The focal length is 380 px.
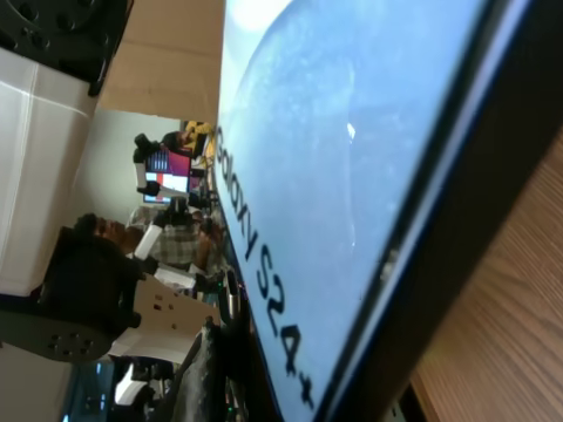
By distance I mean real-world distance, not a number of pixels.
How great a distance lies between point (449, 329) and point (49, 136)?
0.412m

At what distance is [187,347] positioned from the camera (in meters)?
0.338

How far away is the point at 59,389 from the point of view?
321.3 centimetres

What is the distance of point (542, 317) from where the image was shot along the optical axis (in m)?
0.325

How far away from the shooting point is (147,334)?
0.305 metres

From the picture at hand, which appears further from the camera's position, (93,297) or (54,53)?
(93,297)

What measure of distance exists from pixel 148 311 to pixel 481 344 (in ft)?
1.025

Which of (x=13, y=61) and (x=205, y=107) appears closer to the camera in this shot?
(x=13, y=61)

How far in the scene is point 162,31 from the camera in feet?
2.297

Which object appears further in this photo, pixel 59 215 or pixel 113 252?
pixel 113 252

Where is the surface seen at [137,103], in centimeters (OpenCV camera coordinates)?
(-29.8, -22.2, 76.1)

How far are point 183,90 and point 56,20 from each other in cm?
65.4

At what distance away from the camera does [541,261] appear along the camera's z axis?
12.96 inches

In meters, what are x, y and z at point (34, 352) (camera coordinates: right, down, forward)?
(-0.190, 0.109, 0.274)

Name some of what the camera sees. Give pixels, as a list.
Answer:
- phone (344, 176)

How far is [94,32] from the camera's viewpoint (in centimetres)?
15.7

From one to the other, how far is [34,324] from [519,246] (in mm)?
396

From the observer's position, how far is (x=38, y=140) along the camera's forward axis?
0.633ft
